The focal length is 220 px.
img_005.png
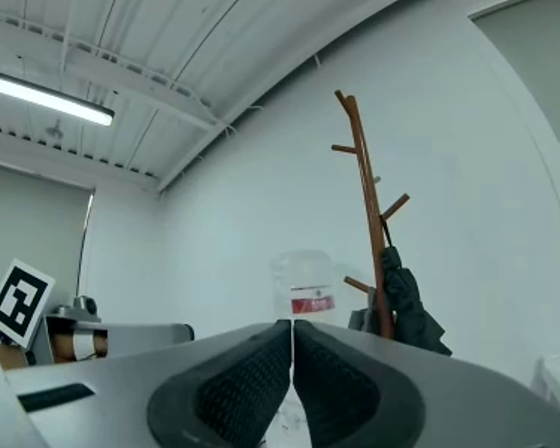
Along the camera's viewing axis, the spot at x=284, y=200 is 1.45 m out.
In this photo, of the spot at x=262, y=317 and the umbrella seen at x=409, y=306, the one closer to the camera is the umbrella seen at x=409, y=306.
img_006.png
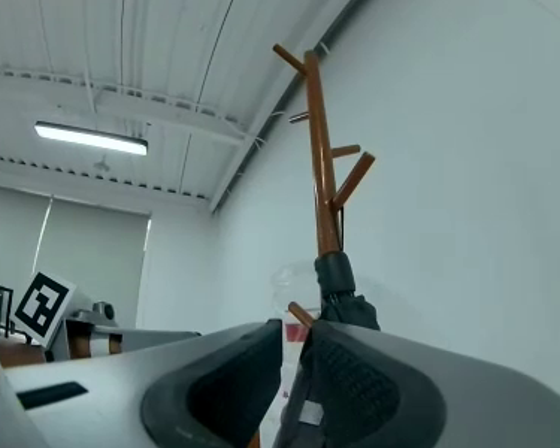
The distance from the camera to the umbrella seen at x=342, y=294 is 0.22 m.
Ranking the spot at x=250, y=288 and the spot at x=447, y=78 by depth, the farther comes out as the spot at x=250, y=288.
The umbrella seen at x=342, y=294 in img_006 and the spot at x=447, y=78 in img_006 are 0.81 m apart.
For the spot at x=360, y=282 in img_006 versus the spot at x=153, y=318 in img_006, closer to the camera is the spot at x=360, y=282 in img_006.
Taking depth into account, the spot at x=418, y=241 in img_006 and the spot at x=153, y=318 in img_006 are 3.44 m apart.
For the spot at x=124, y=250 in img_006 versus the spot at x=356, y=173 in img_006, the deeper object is the spot at x=124, y=250 in img_006.
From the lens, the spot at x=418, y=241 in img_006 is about 0.62 m away.
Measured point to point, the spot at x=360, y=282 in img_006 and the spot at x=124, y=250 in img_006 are 3.52 m apart.
